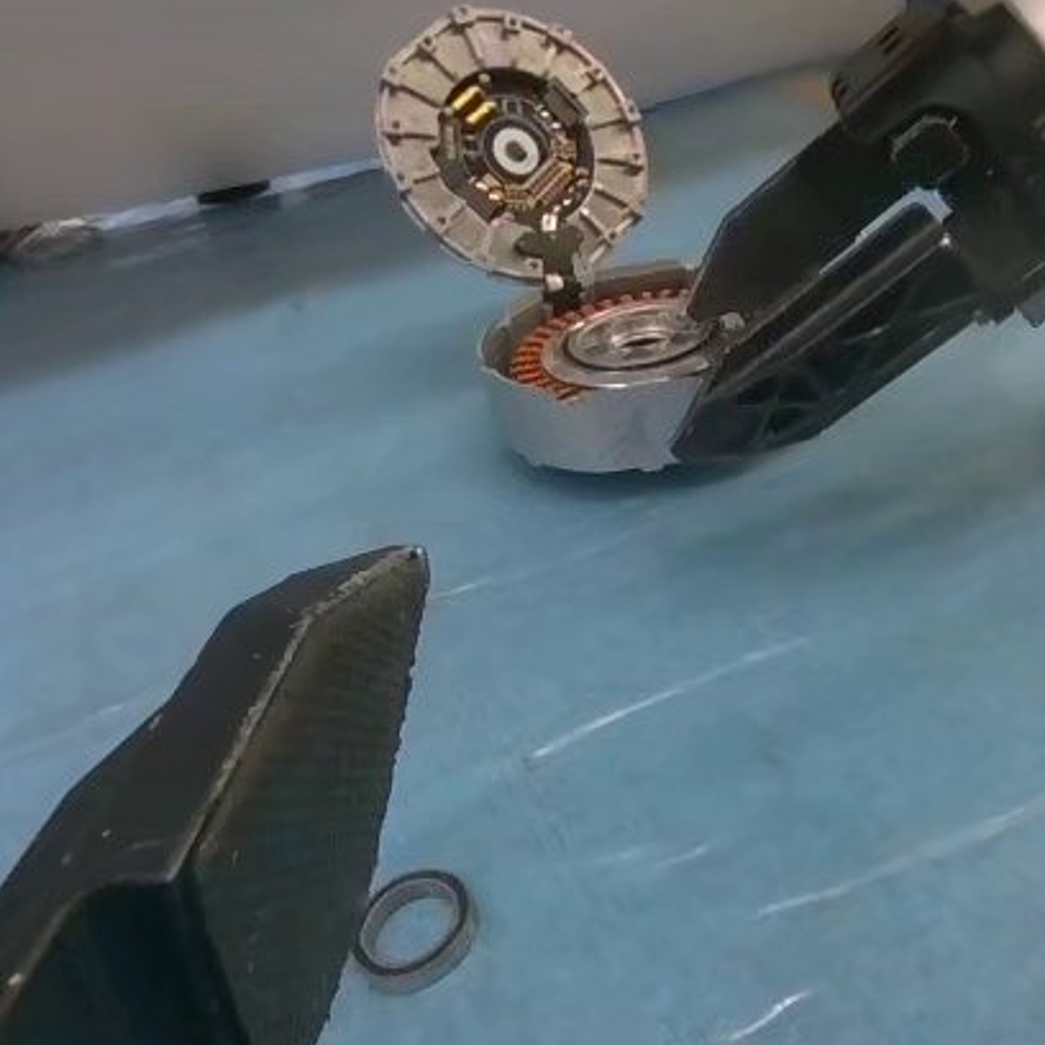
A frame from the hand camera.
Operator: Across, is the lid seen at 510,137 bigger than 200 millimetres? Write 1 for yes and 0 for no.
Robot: 0
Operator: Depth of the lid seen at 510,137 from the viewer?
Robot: 32.1 centimetres
